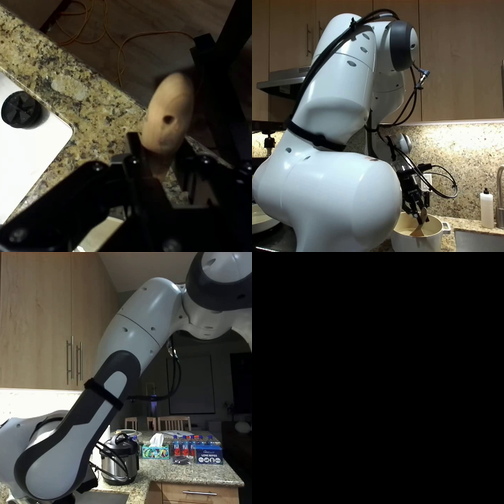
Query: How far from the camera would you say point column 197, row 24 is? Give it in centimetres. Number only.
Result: 128
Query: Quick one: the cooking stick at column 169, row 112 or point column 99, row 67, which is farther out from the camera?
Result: point column 99, row 67
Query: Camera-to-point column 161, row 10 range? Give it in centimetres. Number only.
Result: 131
